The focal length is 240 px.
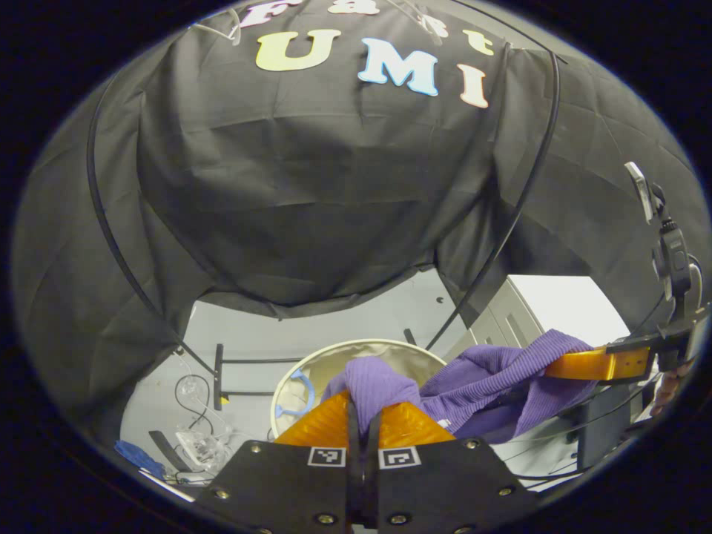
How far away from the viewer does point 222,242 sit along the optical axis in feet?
2.76

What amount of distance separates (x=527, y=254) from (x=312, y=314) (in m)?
1.04

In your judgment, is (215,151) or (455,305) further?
(455,305)

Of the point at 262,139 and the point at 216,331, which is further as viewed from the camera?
the point at 216,331

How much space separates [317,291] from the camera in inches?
42.89

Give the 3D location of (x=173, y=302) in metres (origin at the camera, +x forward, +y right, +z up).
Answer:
(0.904, -0.899, -0.195)

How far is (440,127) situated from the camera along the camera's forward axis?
69.7cm

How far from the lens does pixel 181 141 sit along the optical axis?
55.1 cm

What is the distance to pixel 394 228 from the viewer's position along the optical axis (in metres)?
0.96

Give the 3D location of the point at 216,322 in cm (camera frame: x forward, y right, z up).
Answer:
(96.6, -67.1, -29.7)

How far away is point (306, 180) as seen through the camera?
0.75 m

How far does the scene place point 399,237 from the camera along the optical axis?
1007 millimetres

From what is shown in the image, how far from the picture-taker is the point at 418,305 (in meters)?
1.09

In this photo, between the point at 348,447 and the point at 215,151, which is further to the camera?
the point at 215,151

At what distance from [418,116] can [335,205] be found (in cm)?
49.3

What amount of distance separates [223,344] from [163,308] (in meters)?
0.37

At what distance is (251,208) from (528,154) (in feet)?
3.53
